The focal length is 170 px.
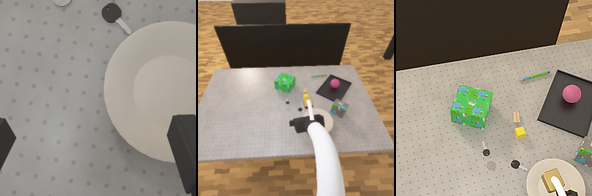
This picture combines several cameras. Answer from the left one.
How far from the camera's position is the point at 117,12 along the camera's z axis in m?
0.21

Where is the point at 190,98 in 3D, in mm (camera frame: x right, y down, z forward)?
(109, 1, 194)

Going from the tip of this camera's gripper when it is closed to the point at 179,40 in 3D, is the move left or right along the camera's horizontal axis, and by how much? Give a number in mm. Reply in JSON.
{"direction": "right", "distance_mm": 100}

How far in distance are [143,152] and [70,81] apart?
0.12 m

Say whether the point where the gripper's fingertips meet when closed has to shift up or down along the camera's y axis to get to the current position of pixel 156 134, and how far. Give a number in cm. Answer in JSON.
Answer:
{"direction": "down", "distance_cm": 2.6}

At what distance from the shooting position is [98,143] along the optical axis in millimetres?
199

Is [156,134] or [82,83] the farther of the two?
[82,83]

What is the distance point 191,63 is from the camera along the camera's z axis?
199mm

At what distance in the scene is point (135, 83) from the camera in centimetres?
20.0

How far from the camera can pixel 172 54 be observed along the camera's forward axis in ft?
0.66

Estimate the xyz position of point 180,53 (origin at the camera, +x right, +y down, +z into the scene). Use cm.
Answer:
(9.9, -5.3, 19.9)

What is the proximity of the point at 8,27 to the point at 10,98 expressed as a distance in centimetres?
9.0

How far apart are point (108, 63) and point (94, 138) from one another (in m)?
0.09

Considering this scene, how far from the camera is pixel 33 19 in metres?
0.22

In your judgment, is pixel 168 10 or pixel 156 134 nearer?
pixel 156 134

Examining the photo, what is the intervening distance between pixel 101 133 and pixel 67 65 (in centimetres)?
9.2

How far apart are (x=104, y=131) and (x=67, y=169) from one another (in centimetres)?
5.9

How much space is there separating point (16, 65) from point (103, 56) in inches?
4.16

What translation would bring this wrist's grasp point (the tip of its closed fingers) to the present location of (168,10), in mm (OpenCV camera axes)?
(93, -126, 125)

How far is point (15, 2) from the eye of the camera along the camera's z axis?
0.23 m

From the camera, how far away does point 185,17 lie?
210 millimetres

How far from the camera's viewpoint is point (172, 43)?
0.20 meters

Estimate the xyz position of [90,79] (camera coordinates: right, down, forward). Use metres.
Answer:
(-0.009, -0.022, 0.209)

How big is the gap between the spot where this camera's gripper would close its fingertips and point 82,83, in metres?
0.13
